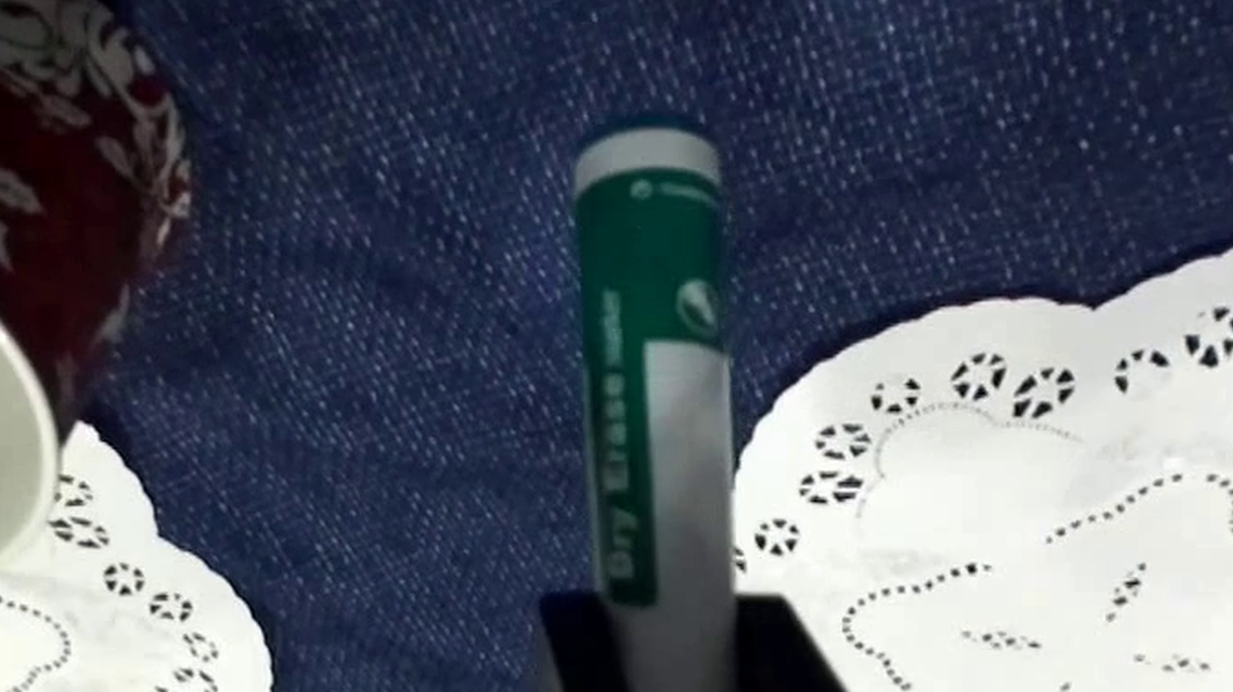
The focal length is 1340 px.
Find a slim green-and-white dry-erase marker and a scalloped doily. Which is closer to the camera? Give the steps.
Slim green-and-white dry-erase marker: at (647, 183), depth ≈ 16.7 cm
Scalloped doily: at (1175, 517), depth ≈ 32.9 cm
Comparison: 16.7 < 32.9
Closer to the camera: slim green-and-white dry-erase marker
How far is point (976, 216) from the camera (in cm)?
28.0
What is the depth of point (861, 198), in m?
0.279
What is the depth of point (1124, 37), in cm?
25.0
